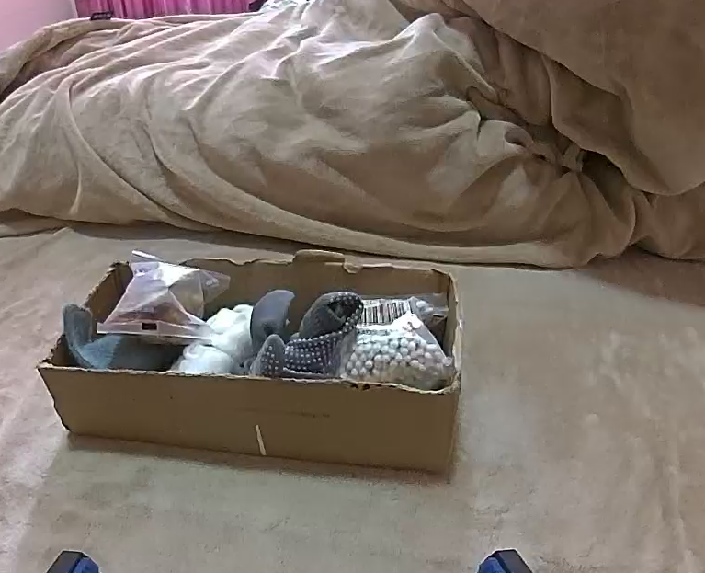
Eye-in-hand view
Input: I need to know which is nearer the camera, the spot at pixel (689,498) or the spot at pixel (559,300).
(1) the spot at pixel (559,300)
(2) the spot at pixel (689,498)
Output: (2)
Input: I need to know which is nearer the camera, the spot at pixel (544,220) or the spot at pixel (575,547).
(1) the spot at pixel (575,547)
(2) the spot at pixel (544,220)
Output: (1)
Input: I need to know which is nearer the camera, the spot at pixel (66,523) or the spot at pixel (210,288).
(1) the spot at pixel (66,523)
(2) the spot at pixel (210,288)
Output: (1)
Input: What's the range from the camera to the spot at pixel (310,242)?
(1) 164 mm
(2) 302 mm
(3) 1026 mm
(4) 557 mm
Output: (4)
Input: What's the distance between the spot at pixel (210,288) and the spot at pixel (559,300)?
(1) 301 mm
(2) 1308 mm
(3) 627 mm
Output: (1)
